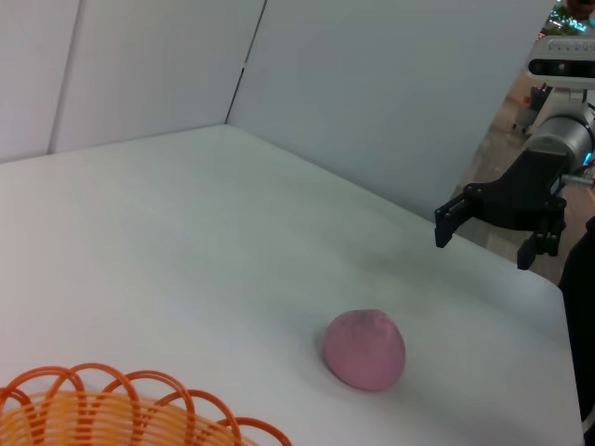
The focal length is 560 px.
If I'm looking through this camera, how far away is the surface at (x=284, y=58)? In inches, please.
From the viewpoint of this photo, the surface at (x=284, y=58) is 34.3 in away.
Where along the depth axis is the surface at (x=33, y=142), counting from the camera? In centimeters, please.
From the viewpoint of this photo, the surface at (x=33, y=142) is 55.4 cm away.
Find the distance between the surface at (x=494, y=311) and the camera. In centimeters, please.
The surface at (x=494, y=311) appears at a camera distance of 64.6 cm.
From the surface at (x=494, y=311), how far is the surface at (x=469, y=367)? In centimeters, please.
The estimated distance from the surface at (x=469, y=367) to the surface at (x=494, y=311) is 14.3 cm.
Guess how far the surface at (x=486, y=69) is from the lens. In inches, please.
In this image, the depth of the surface at (x=486, y=69) is roughly 31.0 in.
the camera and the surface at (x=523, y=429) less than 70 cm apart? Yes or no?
Yes
